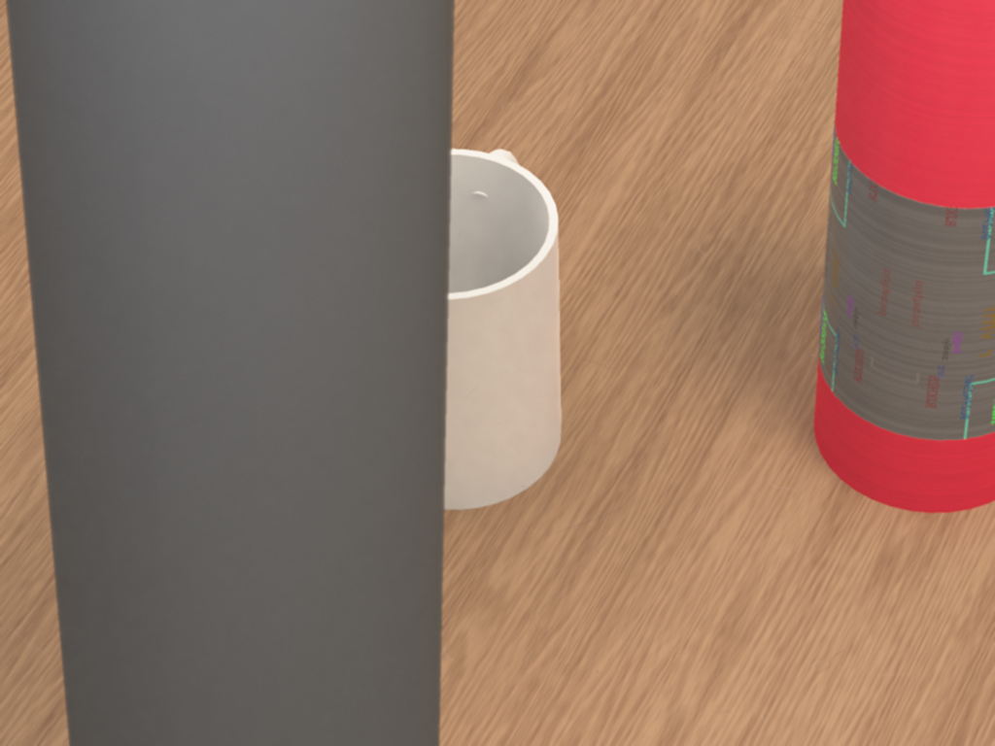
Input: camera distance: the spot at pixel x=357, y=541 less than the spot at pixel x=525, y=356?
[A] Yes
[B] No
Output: A
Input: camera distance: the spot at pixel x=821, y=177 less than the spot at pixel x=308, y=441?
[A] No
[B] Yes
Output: A
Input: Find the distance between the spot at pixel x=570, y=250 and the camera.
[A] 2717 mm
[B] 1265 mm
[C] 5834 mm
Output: B
